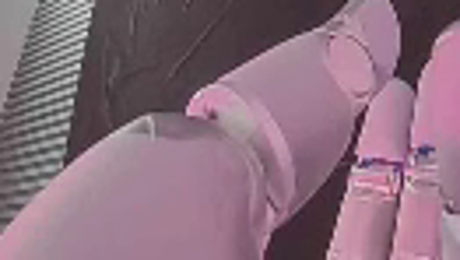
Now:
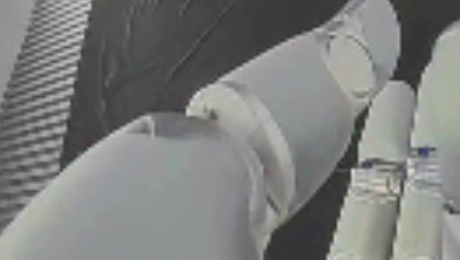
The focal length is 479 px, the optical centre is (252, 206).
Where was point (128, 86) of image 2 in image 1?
[131, 83]
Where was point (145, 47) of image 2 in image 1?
[149, 43]
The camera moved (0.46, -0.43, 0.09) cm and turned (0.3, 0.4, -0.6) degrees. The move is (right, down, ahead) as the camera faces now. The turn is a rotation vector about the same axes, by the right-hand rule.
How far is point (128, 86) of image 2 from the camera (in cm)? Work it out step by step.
In image 1: (131, 83)
Lens distortion: too large to triangulate
Depth by eye ≈ 112.4 cm
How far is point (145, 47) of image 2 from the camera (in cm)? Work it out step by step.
In image 1: (149, 43)
Lens distortion: too large to triangulate
Depth by eye ≈ 113.8 cm
